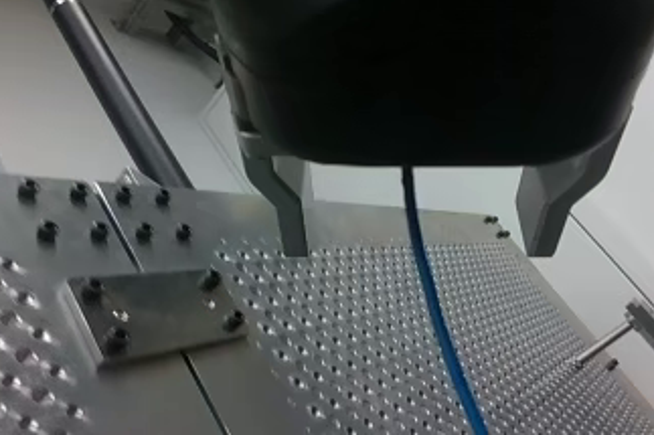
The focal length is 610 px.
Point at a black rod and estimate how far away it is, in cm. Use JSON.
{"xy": [144, 142], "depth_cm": 49.9}
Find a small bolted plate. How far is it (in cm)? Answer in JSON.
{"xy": [146, 316], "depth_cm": 32.0}
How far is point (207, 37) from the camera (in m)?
2.27
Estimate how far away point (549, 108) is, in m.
0.08
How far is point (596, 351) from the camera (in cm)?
75.4
